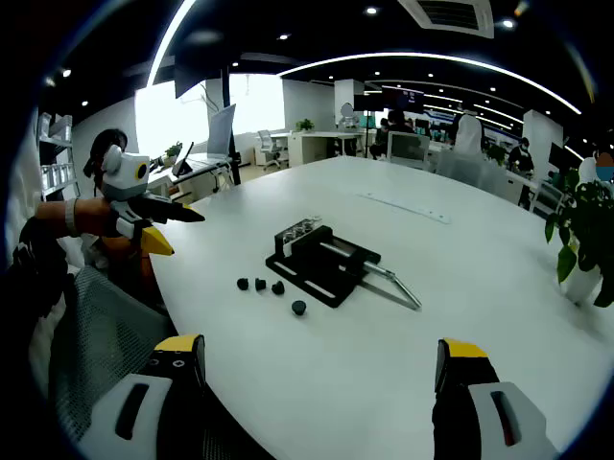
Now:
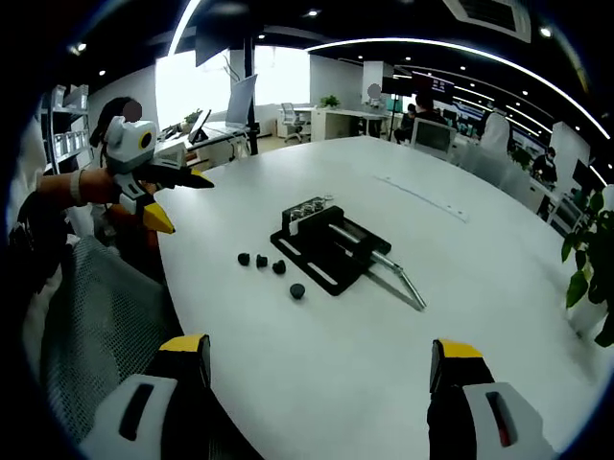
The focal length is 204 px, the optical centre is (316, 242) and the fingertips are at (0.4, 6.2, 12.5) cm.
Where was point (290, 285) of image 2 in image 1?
[291, 302]
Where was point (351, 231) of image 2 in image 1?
[341, 247]
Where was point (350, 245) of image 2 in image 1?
[342, 260]
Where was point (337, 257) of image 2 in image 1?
[331, 272]
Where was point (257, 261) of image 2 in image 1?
[256, 284]
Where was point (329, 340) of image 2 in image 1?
[334, 349]
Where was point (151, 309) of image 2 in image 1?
[155, 338]
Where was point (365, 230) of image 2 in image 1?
[353, 245]
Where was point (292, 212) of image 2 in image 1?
[284, 235]
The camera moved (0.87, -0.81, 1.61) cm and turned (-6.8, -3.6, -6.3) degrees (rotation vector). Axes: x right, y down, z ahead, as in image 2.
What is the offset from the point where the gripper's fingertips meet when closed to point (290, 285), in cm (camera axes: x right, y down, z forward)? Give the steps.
In image 1: (291, 302)
Lens distortion: too large to triangulate
Depth ≈ 25.6 cm
Right of the camera = (x − centre x) × depth / focal length = (290 − 316) × 25.6 / 204 = -3.3 cm
Down from the camera = (y − centre y) × depth / focal length = (285 − 242) × 25.6 / 204 = 5.4 cm
From the fingertips = (right, down, depth) − fingertips = (-3.3, 5.4, 25.6) − (0.4, 6.2, 12.5) = (-3.7, -0.8, 13.1) cm
Is that point where the fingertips would close? no
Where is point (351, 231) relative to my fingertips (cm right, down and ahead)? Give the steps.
In image 1: (341, 247)
Lens distortion: small
With the camera's turn undone = (341, 247) rotated by (6.8, 3.6, 6.3) degrees = (355, 226)
Parallax in y = 226 − 231 = -5 px, too small to triangulate
Depth ≈ 29.7 cm
Right of the camera = (x − centre x) × depth / focal length = (351 − 316) × 29.7 / 204 = 5.1 cm
Down from the camera = (y − centre y) × depth / focal length = (231 − 242) × 29.7 / 204 = -1.6 cm
From the fingertips = (right, down, depth) − fingertips = (5.1, -1.6, 29.7) − (0.4, 6.2, 12.5) = (4.7, -7.8, 17.2) cm
Is that point where the fingertips would close? no
